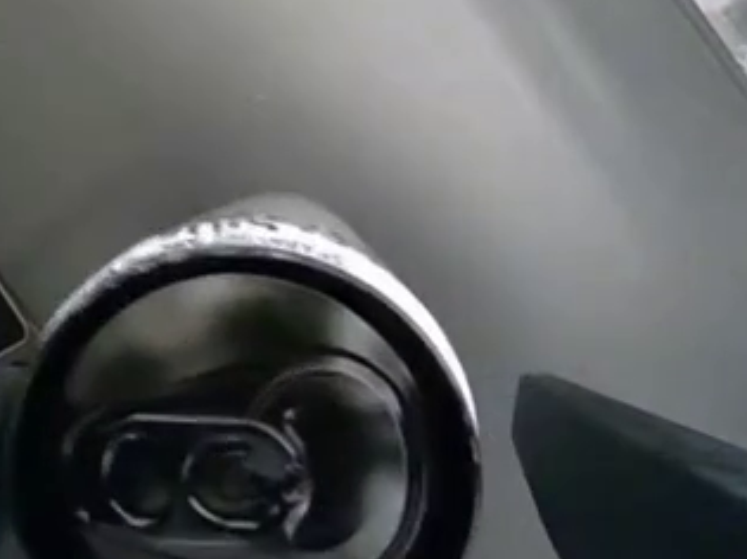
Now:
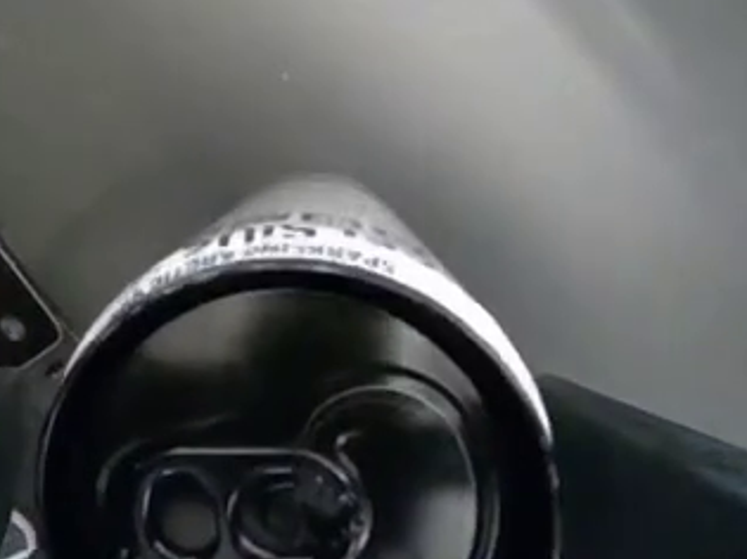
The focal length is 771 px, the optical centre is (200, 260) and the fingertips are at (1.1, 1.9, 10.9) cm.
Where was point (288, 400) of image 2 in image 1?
[242, 375]
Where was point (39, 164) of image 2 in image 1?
[16, 166]
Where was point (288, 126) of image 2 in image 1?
[253, 146]
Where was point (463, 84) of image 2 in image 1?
[425, 118]
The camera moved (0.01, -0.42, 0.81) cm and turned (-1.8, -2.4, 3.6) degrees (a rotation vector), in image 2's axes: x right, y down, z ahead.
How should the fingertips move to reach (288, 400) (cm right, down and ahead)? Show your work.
Same point in image 1: (242, 375)
Lens distortion: small
Without the rotation = (242, 375) rotated by (1.8, 2.4, -3.6) degrees = (281, 347)
Parallax in y = 347 - 400 = -53 px
Pixels from centre = 347 - 260 = 87 px
Depth = (focal length × move down - pixels from centre × move ahead) / parallax = (771 × (-0.42) - 87 × 0.81) / (-53) = (-323.82 - 70.47) / (-53) = -394.29 / (-53) = 7.4 cm
Right of the camera = (x - centre x) × depth / focal length = (288 - 200) × 7.4 / 771 = 0.8 cm
Down from the camera = (y - centre y) × depth / focal length = (400 - 260) × 7.4 / 771 = 1.3 cm
From the fingertips = (right, down, depth) - fingertips = (0.8, 1.3, 7.4) - (1.1, 1.9, 10.9) = (-0.3, -0.6, -3.5) cm
Would the fingertips close on that exact spot? maybe
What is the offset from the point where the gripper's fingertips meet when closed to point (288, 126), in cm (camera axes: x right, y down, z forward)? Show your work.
Same point in image 1: (253, 146)
Lens distortion: small, but the parallax is too slight for a reliable depth
Depth ≈ 22.7 cm
Right of the camera = (x - centre x) × depth / focal length = (288 - 200) × 22.7 / 771 = 2.6 cm
Down from the camera = (y - centre y) × depth / focal length = (126 - 260) × 22.7 / 771 = -3.9 cm
From the fingertips = (right, down, depth) - fingertips = (2.6, -3.9, 22.7) - (1.1, 1.9, 10.9) = (1.5, -5.8, 11.8) cm
Would the fingertips close on that exact spot? no
